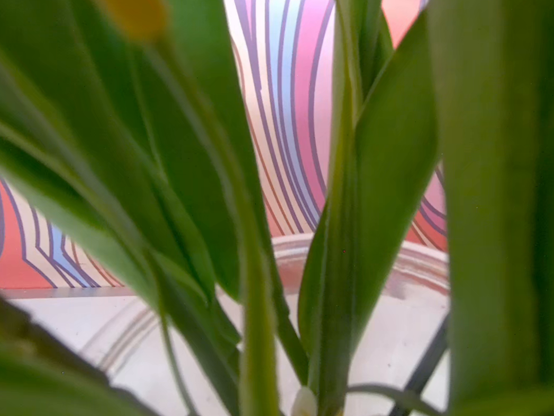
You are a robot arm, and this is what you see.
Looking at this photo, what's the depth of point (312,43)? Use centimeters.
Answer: 30.8 centimeters.
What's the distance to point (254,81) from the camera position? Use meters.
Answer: 0.320 meters.
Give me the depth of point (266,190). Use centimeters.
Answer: 35.8 centimeters.
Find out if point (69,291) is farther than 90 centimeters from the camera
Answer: No.
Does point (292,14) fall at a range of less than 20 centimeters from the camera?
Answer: No.
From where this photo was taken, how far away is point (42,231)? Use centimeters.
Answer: 37.2 centimeters.
